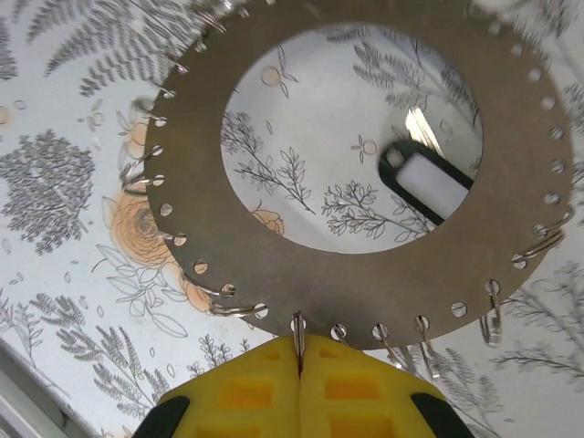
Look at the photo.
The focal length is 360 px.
**From this vantage point, how far off is the flat grey disc at pixel (519, 182)? Use millimeters. Answer in JSON.**
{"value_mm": 131}

**What distance separates the black-framed white tag at pixel (424, 179) from the camera? Use millimeters. Answer in JSON.**
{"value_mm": 145}

**Say how far the flat grey disc at pixel (519, 182) is from the black-framed white tag at pixel (424, 179). Use millimeters. Answer in JSON.**
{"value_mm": 34}

**What's the camera depth reading for the spot at (464, 59)? Use millimeters. Answer in JSON.**
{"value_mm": 135}

**Estimate depth: the spot at (260, 156). Use millimeters. Answer in JSON.**
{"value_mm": 157}

